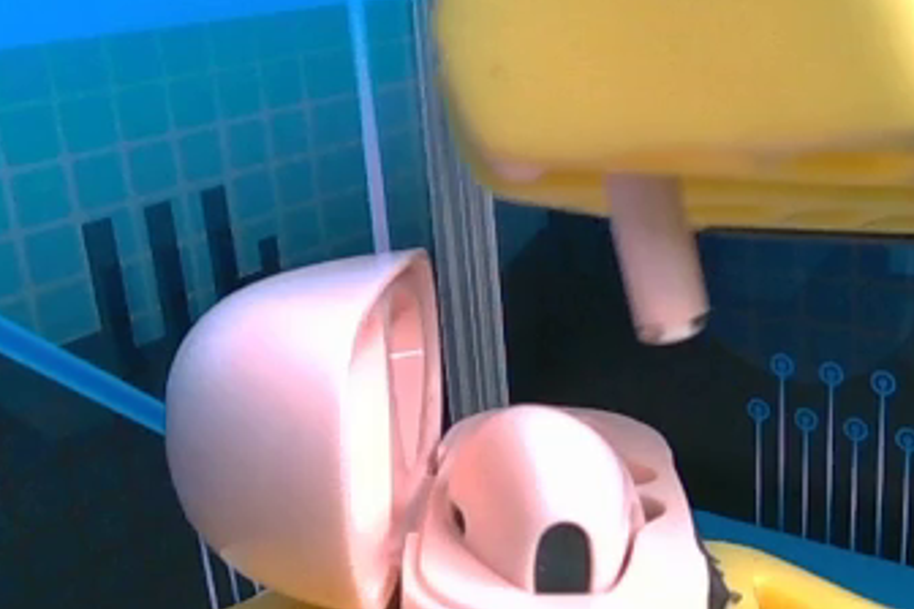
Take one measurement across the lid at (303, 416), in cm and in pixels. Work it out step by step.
True span ~ 2.4 cm
Edge pixels: (303, 270), (303, 599)
Span in pixels = 599 - 270 = 329 px
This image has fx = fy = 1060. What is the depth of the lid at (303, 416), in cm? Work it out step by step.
Distance = focal length * true span / span in pixels = 1060 * 2.4 / 329 = 7.7 cm
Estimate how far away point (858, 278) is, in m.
0.717
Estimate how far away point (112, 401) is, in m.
0.649
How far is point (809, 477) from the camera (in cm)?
77.6
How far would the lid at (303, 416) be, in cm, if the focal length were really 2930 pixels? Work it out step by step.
Distance = focal length * true span / span in pixels = 2930 * 2.4 / 329 = 21.4 cm
